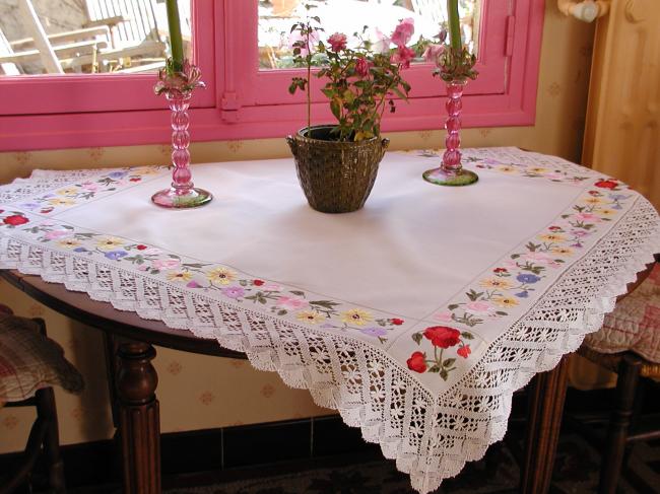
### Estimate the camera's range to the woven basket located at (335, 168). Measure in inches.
79.2 inches.

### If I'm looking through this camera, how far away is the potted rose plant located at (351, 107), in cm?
199.3 centimetres.

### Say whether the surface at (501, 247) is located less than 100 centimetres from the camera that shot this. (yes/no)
No.

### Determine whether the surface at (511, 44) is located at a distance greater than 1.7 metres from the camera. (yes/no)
Yes.

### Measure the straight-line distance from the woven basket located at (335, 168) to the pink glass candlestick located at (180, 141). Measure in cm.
28.7 centimetres.

